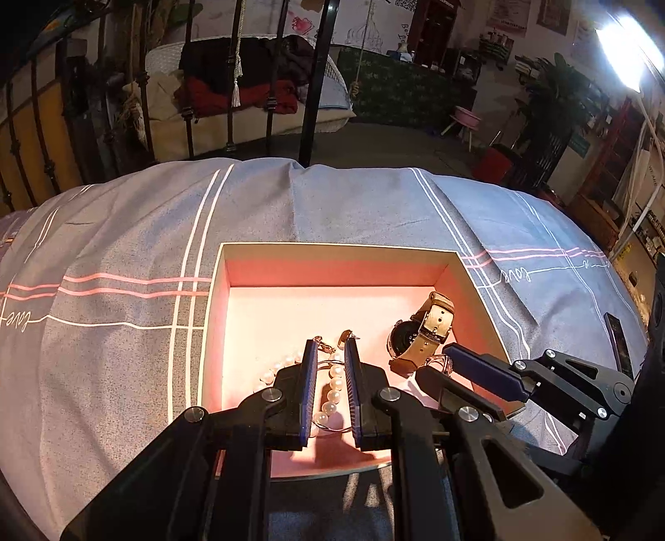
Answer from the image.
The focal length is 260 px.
camera to the point at [399, 129] distance pls
Use mm. No need to be exact. 2138
How long would a straight line from the point at [182, 102] to the point at [497, 281] be? Use mm. No need to be exact. 1345
I need to know which of the point at [182, 102] and the point at [477, 227] is farther from the camera. point at [182, 102]
Quick one: depth of the point at [181, 181]? Use mm. No need to be exact. 257
Does the point at [319, 184] fall at a range of less than 700 millimeters from the camera? Write 1 for yes and 0 for no. 1
